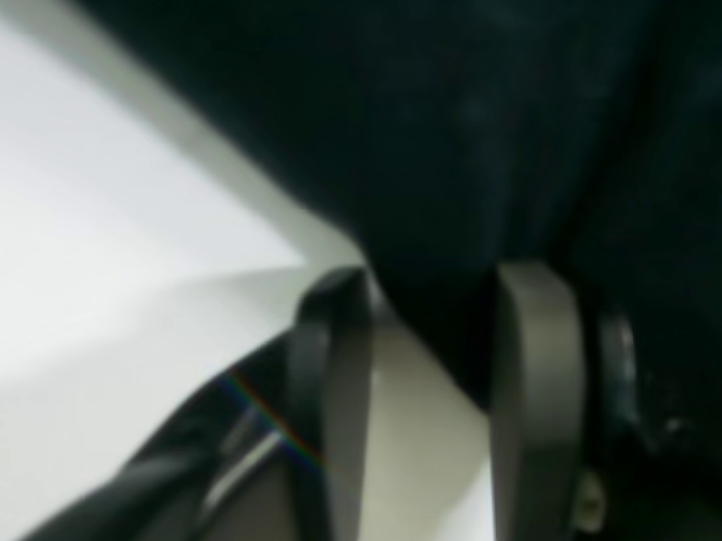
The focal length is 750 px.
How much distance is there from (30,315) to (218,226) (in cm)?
2.8

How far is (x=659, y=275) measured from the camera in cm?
11.6

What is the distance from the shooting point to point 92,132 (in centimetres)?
11.1

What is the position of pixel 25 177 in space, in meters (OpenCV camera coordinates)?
(-0.045, -0.012, 0.110)

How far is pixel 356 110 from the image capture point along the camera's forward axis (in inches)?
4.43

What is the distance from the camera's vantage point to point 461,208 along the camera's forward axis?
11.1cm

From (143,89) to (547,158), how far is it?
0.191 ft

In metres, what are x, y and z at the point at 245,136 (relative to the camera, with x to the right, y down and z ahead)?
(-0.016, -0.019, 0.113)

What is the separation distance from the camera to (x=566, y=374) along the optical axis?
0.266 feet

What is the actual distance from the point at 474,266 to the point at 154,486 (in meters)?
0.057

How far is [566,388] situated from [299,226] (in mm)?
48

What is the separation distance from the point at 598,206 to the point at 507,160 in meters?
0.017

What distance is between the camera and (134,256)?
113mm

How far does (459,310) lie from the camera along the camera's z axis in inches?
4.38

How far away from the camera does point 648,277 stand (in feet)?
0.380

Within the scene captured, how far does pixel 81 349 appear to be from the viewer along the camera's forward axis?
111mm

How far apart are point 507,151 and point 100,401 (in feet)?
0.229

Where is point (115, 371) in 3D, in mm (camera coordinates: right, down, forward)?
(-35, 15, 112)
